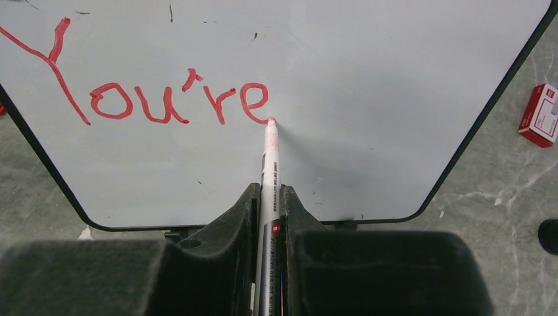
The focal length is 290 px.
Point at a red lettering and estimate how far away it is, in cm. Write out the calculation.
Position in the image: (97, 92)
Endpoints: (102, 85), (119, 119)
Size in the image = √((119 − 102)² + (119 − 85)²) = 38 px
Physical size ≈ 2.2 cm
Distance from the camera = focal length × physical size ÷ size in the image = 290 × 2.2 ÷ 38 = 16.8 cm
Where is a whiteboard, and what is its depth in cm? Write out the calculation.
Position in the image: (372, 75)
Endpoints: (11, 114), (479, 114)
Size in the image = 479 − 11 = 468 px
Physical size ≈ 29.9 cm
Distance from the camera = focal length × physical size ÷ size in the image = 290 × 29.9 ÷ 468 = 18.5 cm
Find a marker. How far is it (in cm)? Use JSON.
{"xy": [268, 271], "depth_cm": 10.8}
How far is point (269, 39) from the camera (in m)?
0.150
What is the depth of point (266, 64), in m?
0.159
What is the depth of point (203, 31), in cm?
14.5
